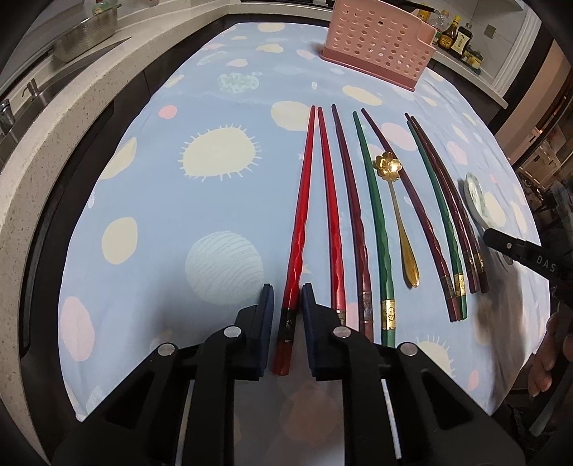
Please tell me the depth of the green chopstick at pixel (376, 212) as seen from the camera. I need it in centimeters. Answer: 15.7 centimeters
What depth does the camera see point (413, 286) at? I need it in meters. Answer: 0.136 meters
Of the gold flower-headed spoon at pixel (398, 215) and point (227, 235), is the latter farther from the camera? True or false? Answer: false
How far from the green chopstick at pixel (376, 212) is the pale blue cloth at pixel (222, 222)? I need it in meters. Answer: 0.112 meters
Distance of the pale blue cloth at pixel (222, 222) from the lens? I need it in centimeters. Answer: 14.0 centimeters
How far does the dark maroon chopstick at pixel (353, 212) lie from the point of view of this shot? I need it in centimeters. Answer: 15.4 centimeters
